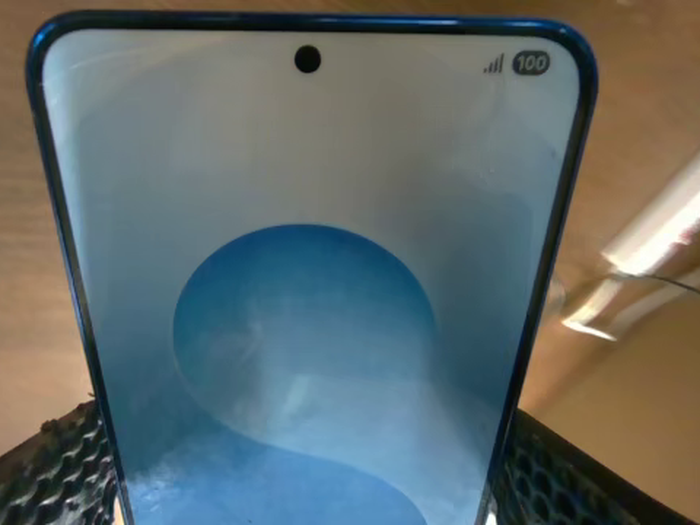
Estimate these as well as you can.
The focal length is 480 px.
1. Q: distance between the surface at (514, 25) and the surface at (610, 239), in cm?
Roughly 44.3 cm.
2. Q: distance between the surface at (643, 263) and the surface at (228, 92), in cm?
Roughly 51.4 cm.
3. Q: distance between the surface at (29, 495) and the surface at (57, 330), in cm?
Roughly 13.6 cm.
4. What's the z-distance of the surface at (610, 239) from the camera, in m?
0.450 m, roughly.
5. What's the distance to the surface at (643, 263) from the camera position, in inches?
Roughly 18.9 in from the viewpoint.
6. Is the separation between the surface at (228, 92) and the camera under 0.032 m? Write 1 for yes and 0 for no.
0
